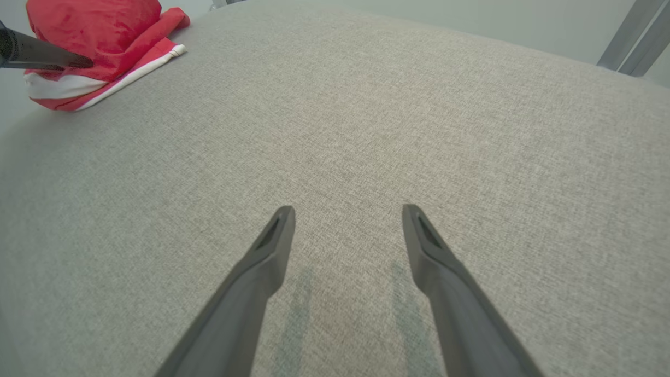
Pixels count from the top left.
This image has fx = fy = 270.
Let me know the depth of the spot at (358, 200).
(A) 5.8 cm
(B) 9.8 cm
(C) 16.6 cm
C
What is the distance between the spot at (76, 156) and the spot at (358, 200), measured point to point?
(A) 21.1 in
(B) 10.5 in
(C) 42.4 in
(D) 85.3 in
B
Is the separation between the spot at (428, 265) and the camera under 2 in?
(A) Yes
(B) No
B
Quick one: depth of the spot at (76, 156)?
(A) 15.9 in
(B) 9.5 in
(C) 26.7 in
B
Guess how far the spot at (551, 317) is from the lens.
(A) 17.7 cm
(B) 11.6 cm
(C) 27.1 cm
B
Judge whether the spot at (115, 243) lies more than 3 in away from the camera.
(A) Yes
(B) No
A
